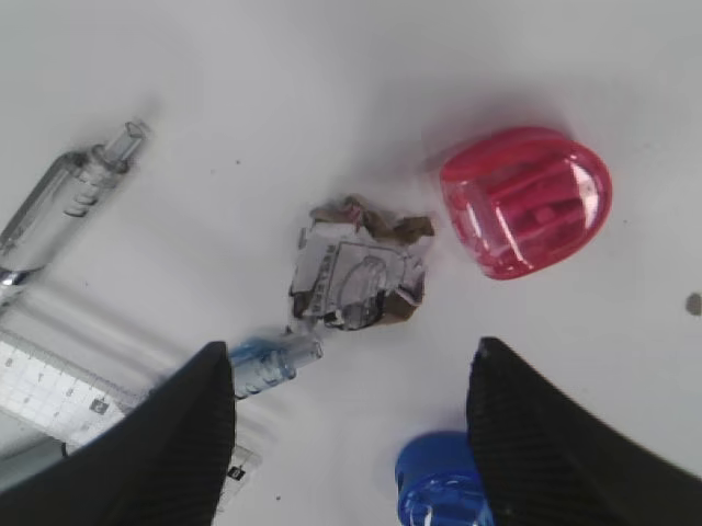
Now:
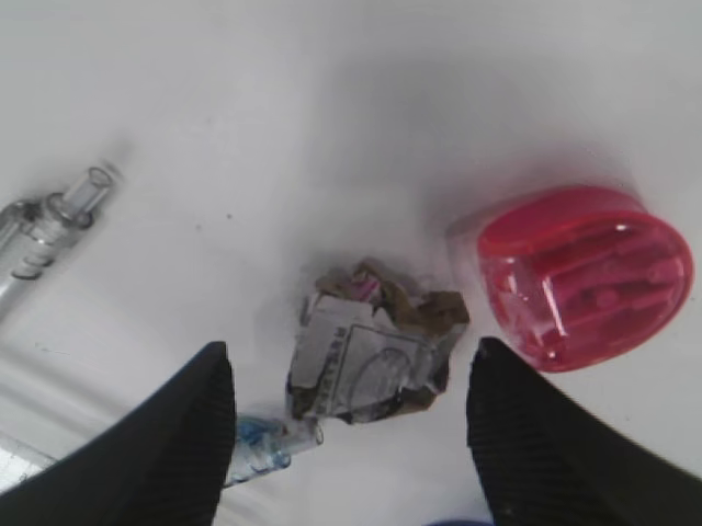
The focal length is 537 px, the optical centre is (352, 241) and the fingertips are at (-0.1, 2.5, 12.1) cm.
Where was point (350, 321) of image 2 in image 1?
[338, 239]
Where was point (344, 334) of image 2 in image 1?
[334, 250]
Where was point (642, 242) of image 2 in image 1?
[568, 165]
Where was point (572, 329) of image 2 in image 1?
[519, 242]
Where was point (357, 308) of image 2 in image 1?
[343, 228]
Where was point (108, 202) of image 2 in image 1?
[141, 152]
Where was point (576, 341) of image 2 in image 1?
[523, 252]
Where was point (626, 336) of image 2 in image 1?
[563, 246]
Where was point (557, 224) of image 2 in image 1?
[502, 153]
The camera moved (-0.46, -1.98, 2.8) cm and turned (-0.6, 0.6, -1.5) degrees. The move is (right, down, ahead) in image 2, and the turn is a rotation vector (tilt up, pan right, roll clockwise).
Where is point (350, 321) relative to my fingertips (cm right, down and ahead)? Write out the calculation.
In image 1: (338, 239)
Lens distortion: small
Corrected for the turn = (338, 239) rotated by (0.6, -0.6, 1.5) degrees = (333, 233)
Parallax in y = 233 - 321 = -88 px
Pixels from centre = 233 - 241 = -8 px
Depth = (focal length * move down - pixels from centre * move ahead) / parallax = (537 * (-1.98) - (-8) * 2.8) / (-88) = (-1063.26 - (-22.4)) / (-88) = -1040.86 / (-88) = 11.8 cm
Right of the camera = (x - centre x) * depth / focal length = (350 - 352) * 11.8 / 537 = 0.0 cm
Down from the camera = (y - centre y) * depth / focal length = (321 - 241) * 11.8 / 537 = 1.8 cm
From the fingertips = (right, down, depth) - fingertips = (0.0, 1.8, 11.8) - (-0.1, 2.5, 12.1) = (0.1, -0.7, -0.3) cm
Between the fingers? yes
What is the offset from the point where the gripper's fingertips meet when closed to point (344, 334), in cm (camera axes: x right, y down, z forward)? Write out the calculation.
In image 1: (334, 250)
Lens distortion: small
Corrected for the turn = (334, 250) rotated by (0.6, -0.6, 1.5) degrees = (328, 244)
Parallax in y = 244 - 334 = -90 px
Pixels from centre = 244 - 241 = 3 px
Depth = (focal length * move down - pixels from centre * move ahead) / parallax = (537 * (-1.98) - 3 * 2.8) / (-90) = (-1063.26 - 8.4) / (-90) = -1071.66 / (-90) = 11.9 cm
Right of the camera = (x - centre x) * depth / focal length = (344 - 352) * 11.9 / 537 = -0.2 cm
Down from the camera = (y - centre y) * depth / focal length = (334 - 241) * 11.9 / 537 = 2.1 cm
From the fingertips = (right, down, depth) - fingertips = (-0.2, 2.1, 11.9) - (-0.1, 2.5, 12.1) = (-0.1, -0.4, -0.2) cm
Between the fingers? yes
